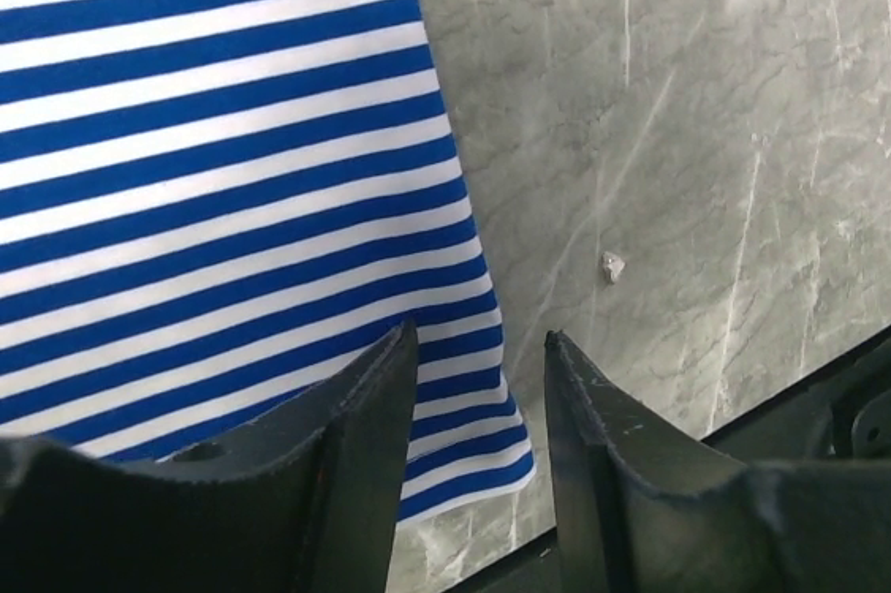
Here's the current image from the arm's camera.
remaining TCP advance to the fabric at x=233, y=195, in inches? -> 0.4
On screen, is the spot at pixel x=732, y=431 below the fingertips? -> yes
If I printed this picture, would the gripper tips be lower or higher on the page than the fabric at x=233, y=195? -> lower
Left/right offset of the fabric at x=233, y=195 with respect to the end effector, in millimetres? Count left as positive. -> 50
